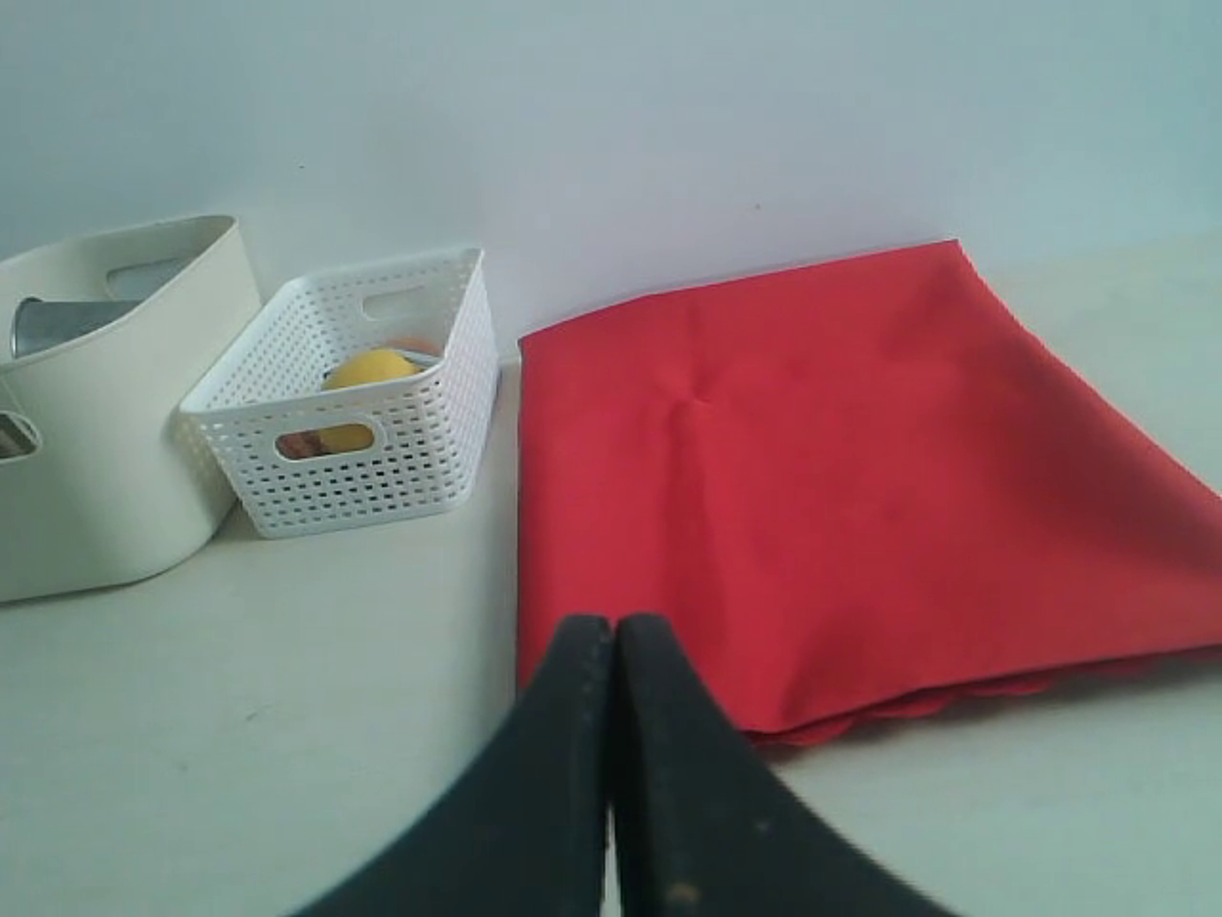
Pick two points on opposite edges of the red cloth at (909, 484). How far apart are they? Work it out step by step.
Real size ≈ 29.9 cm
Edge pixels: (521, 558), (1148, 440)
Apparent size = √((1148 - 521)² + (558 - 440)²) = 638 px
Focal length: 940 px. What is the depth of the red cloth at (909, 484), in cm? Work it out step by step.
Distance from the camera = focal length · real size / apparent size = 940 · 29.9 / 638 = 44.1 cm
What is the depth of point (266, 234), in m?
0.68
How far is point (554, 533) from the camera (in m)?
0.47
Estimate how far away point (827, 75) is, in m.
0.62
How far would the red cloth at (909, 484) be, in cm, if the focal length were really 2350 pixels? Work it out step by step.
Distance from the camera = focal length · real size / apparent size = 2350 · 29.9 / 638 = 110.1 cm
